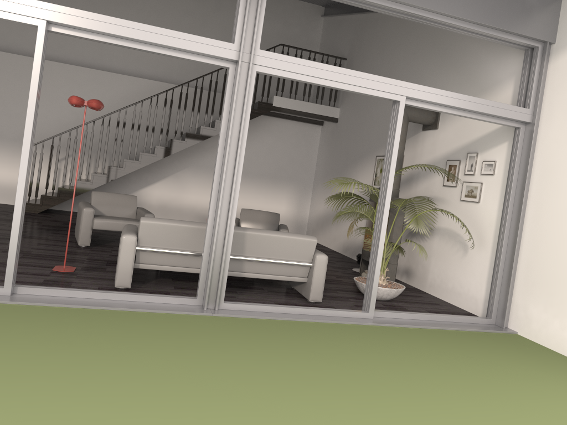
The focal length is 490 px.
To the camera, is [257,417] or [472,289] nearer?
[257,417]

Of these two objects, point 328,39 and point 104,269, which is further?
point 328,39

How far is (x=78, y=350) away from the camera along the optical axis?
308 centimetres

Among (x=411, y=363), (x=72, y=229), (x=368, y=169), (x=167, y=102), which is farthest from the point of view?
(x=167, y=102)

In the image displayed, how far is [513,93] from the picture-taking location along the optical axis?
18.5ft

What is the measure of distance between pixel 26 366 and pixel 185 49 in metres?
2.68

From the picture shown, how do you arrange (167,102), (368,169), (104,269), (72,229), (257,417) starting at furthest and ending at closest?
1. (167,102)
2. (368,169)
3. (72,229)
4. (104,269)
5. (257,417)

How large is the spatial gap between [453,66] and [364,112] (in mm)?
2744

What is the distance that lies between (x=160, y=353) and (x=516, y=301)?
3835 millimetres

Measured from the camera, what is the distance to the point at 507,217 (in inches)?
208

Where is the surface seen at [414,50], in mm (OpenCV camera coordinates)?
(2121, -2324, 7947)

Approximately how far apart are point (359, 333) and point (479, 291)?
7.12 feet

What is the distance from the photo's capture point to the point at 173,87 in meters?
10.7

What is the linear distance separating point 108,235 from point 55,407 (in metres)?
5.69

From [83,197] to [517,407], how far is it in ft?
30.2

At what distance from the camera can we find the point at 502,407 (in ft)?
10.3

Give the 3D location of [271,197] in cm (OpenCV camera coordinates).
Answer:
(-28, 10, 1144)

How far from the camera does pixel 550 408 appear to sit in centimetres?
323

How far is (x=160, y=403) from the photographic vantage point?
2.54 m

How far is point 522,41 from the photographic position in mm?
5096

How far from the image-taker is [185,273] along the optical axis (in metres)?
5.76

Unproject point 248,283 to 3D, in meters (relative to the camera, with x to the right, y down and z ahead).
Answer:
(-0.41, 1.05, 5.71)

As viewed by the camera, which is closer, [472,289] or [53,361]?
[53,361]
